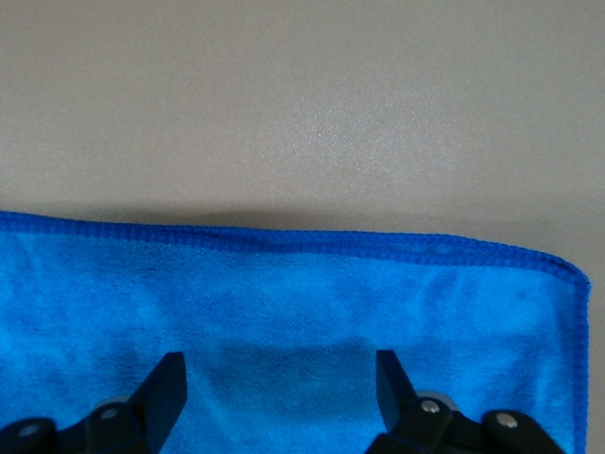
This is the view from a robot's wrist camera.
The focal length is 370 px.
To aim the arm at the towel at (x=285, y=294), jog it 0.00 m right and 0.03 m up.
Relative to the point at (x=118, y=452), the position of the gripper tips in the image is higher.
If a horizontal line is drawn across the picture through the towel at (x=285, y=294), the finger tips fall below it.
